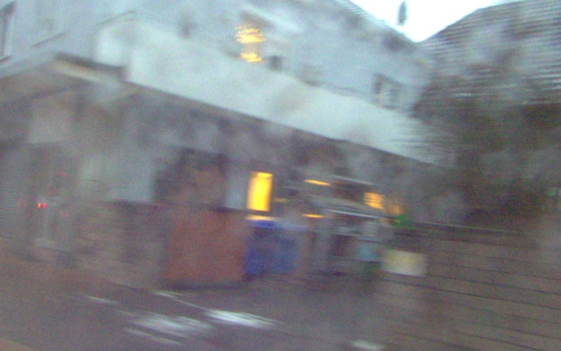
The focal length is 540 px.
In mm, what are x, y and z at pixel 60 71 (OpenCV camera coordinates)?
(-3406, -1543, 8240)

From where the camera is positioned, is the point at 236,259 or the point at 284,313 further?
the point at 236,259

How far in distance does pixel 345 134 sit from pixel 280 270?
3374mm

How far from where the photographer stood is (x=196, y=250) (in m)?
9.36

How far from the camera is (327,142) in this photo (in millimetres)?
12930

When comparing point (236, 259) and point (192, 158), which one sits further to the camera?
point (192, 158)

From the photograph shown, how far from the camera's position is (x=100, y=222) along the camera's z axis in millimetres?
9230

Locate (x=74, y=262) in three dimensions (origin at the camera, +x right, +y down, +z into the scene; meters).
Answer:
(-3.73, 1.51, 9.42)

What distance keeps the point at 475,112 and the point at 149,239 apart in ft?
17.2

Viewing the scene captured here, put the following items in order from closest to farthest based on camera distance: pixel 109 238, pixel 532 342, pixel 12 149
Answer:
1. pixel 532 342
2. pixel 109 238
3. pixel 12 149

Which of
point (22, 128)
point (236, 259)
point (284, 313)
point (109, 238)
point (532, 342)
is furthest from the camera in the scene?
point (22, 128)

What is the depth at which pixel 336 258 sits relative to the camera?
42.8ft

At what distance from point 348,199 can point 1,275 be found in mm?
8889

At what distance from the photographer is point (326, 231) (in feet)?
42.0

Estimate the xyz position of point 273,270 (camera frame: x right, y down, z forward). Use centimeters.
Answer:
(-17, 199, 1165)

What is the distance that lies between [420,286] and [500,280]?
31.8 inches

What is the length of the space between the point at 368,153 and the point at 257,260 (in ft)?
15.0

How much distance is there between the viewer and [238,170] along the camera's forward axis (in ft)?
40.7

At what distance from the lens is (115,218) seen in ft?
29.4

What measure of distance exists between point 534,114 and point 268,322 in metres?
3.91

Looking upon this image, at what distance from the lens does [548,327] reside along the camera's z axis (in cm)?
527

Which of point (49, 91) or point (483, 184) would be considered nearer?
point (483, 184)

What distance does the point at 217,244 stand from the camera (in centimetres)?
975
